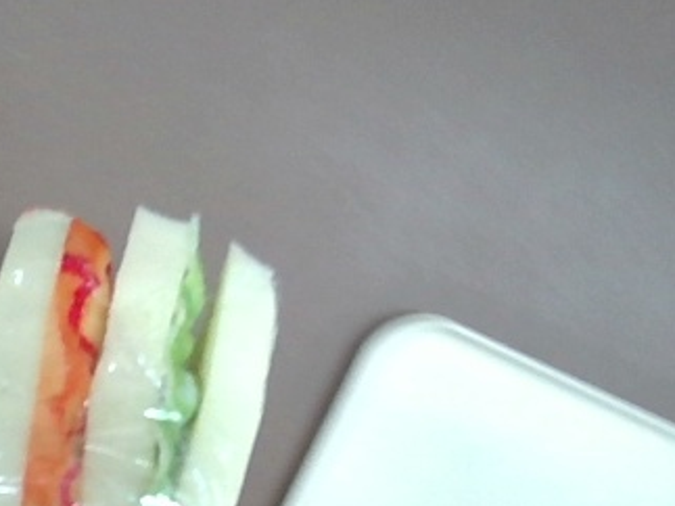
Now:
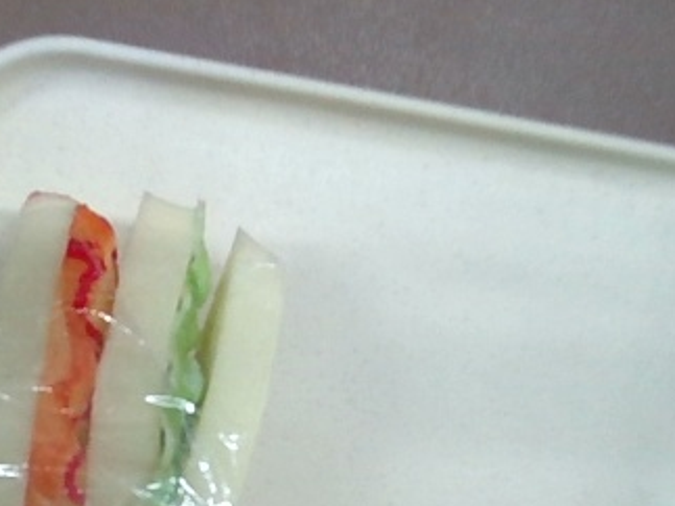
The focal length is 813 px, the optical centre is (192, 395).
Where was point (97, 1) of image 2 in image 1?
[461, 297]
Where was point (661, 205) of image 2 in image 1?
out of view
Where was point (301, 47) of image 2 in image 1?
[545, 342]
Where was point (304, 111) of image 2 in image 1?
[537, 371]
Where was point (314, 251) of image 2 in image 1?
[520, 435]
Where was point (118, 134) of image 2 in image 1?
[450, 357]
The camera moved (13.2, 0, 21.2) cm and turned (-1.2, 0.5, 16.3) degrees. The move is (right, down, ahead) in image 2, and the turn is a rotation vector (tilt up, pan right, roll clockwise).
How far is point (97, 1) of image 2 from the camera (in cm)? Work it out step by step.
Match in image 1: (461, 297)
Lens distortion: small
With the camera's turn undone = (461, 297) rotated by (1.2, -0.5, -16.3) degrees = (414, 209)
Disparity in x = 414 − 97 = 317 px
Pixels from centre = 414 − 192 = 222 px
Depth = (focal length × move right − pixels from centre × move ahead) / disparity = (813 × 13.2 − 222 × 21.2) / 317 = (10731.6 − 4706.4) / 317 = 6025.2 / 317 = 19.0 cm
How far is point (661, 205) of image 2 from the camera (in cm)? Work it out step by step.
Match in image 1: out of view, so can't triangulate
Depth ≈ 20.6 cm
